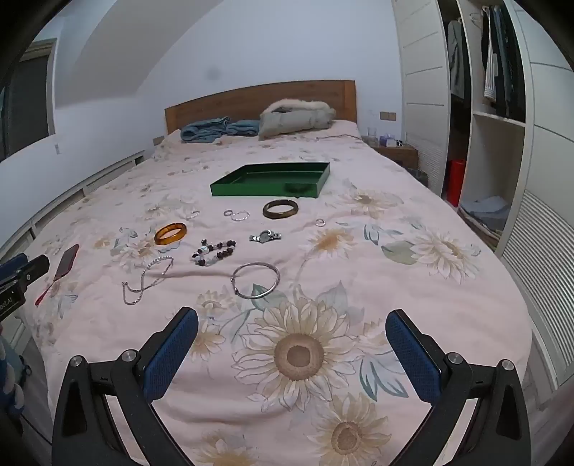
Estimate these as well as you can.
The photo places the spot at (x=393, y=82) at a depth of 59 inches.
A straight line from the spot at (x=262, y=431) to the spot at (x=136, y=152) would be 108 inches long.
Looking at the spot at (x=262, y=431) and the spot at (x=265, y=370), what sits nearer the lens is the spot at (x=262, y=431).
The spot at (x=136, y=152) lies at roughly 74 inches from the camera.
